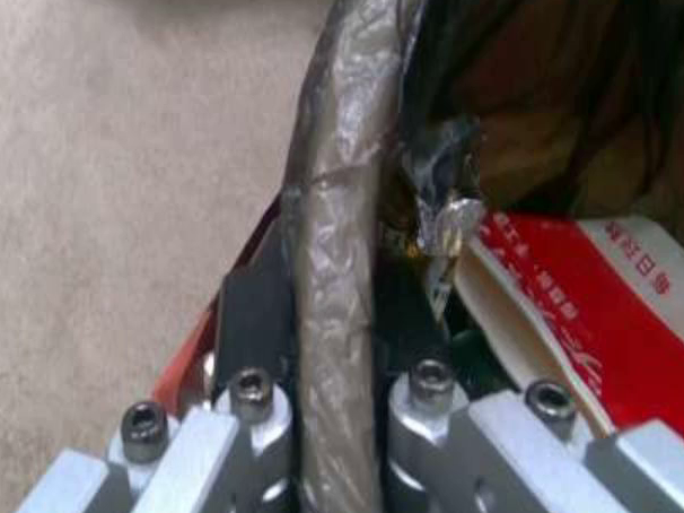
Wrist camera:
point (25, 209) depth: 0.471 m
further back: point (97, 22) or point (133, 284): point (97, 22)
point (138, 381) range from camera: 0.400 m
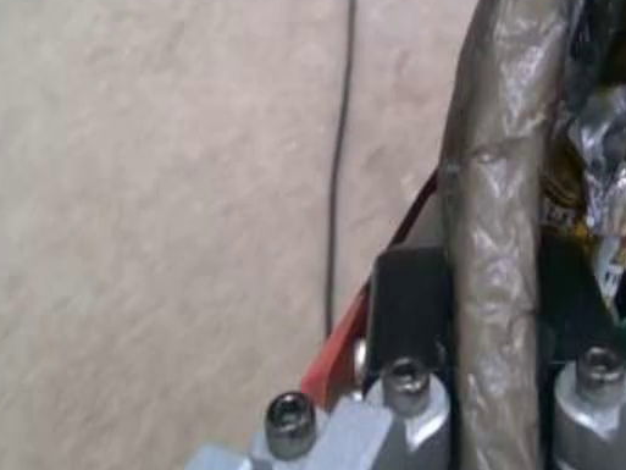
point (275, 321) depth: 0.436 m
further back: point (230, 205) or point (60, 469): point (230, 205)
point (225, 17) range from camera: 0.611 m
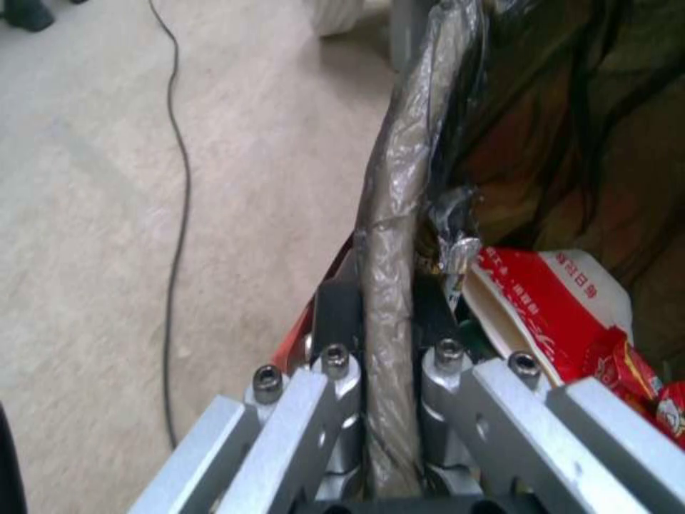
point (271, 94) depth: 0.649 m
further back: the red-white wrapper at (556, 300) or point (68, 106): point (68, 106)
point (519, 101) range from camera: 0.195 m
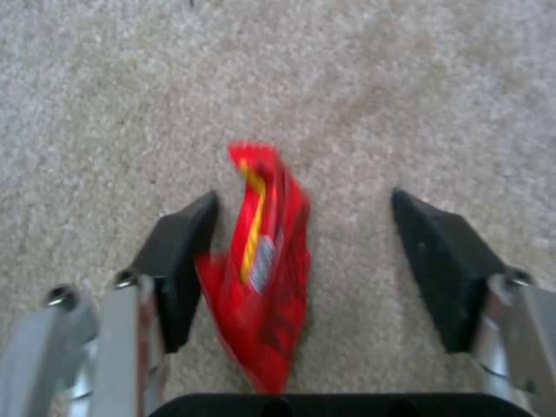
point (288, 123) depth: 0.143 m
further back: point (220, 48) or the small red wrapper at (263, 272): point (220, 48)
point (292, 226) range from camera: 0.113 m
